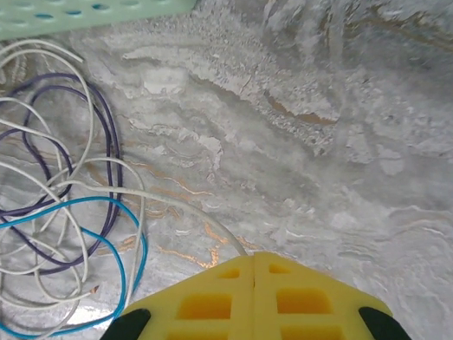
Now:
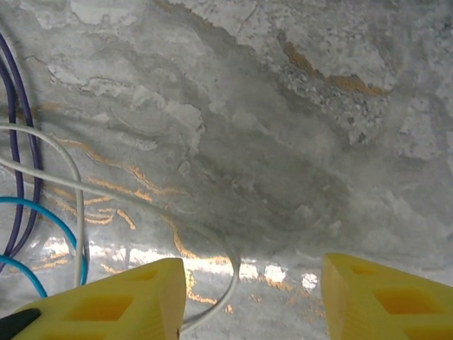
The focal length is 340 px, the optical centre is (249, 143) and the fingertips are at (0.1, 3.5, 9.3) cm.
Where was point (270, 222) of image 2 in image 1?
[267, 211]
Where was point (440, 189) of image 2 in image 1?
[378, 182]
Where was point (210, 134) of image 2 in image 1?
[226, 154]
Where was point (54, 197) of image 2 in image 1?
[129, 201]
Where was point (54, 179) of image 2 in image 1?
[129, 190]
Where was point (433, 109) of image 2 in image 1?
[365, 131]
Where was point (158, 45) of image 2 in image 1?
[193, 103]
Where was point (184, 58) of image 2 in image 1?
[209, 110]
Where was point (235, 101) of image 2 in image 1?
[240, 134]
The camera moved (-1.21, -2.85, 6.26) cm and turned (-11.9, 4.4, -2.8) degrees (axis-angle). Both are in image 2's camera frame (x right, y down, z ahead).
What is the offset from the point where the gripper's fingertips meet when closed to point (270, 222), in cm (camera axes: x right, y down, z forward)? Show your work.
In image 1: (267, 211)
Lens distortion: small
With the camera's turn undone = (267, 211) rotated by (11.9, -4.4, 2.8) degrees = (239, 140)
Disparity in y = 140 - 222 = -82 px
Pixels from centre = 140 - 143 = -3 px
Depth = (focal length · move down - pixels from centre · move ahead) / disparity = (340 · (-2.85) - (-3) · 6.26) / (-82) = (-969 - (-18.78)) / (-82) = -950.22 / (-82) = 11.6 cm
Right of the camera = (x - centre x) · depth / focal length = (270 - 249) · 11.6 / 340 = 0.7 cm
Down from the camera = (y - centre y) · depth / focal length = (222 - 143) · 11.6 / 340 = 2.7 cm
From the fingertips = (right, down, depth) - fingertips = (0.7, 2.7, 11.6) - (0.1, 3.5, 9.3) = (0.6, -0.8, 2.3) cm
Would closing now pinch that exact spot? no
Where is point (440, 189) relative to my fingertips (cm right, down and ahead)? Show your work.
In image 1: (378, 182)
Lens distortion: small
With the camera's turn undone = (378, 182) rotated by (11.9, -4.4, 2.8) degrees = (348, 116)
Disparity in x = 348 - 440 = -92 px
Pixels from centre = 348 - 249 = 99 px
Depth = (focal length · move right - pixels from centre · move ahead) / disparity = (340 · (-1.21) - 99 · 6.26) / (-92) = (-411.4 - 619.74) / (-92) = -1031.14 / (-92) = 11.2 cm
Right of the camera = (x - centre x) · depth / focal length = (440 - 249) · 11.2 / 340 = 6.3 cm
Down from the camera = (y - centre y) · depth / focal length = (189 - 143) · 11.2 / 340 = 1.5 cm
From the fingertips = (right, down, depth) - fingertips = (6.3, 1.5, 11.2) - (0.1, 3.5, 9.3) = (6.2, -2.0, 1.9) cm
Would closing now pinch that exact spot? no
